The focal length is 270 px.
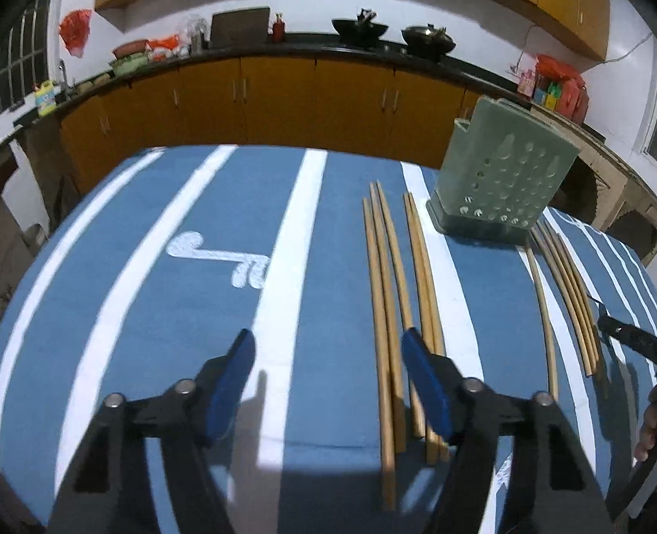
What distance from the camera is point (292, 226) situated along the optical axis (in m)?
0.239

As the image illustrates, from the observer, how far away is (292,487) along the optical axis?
0.338 ft

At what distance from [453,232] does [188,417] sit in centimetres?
27.2

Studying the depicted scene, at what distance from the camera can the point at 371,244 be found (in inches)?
9.02

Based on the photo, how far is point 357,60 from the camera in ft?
3.190

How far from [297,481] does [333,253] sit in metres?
0.171

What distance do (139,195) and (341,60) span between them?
1.183 meters

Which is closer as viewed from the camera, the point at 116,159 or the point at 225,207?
the point at 225,207

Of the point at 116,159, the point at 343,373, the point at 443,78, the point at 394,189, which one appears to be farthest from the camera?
the point at 116,159

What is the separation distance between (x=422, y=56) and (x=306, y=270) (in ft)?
5.172

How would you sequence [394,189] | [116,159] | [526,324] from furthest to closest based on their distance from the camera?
[116,159]
[394,189]
[526,324]

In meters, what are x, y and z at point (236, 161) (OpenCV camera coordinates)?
(-0.122, -0.140, 0.317)

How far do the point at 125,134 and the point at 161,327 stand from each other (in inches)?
66.99

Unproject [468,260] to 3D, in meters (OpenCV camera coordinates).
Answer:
(0.135, -0.006, 0.232)

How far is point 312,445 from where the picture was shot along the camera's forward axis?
0.121 meters

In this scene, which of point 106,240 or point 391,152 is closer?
point 106,240

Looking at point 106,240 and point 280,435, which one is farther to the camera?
point 106,240

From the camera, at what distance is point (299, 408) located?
135mm

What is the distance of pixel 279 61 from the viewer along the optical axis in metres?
0.989

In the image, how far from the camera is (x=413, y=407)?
0.451 ft

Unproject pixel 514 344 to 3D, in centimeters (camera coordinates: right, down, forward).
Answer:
(15.1, 6.3, 17.1)

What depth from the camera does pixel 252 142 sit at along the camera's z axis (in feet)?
4.400

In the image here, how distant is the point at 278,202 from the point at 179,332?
6.34 inches
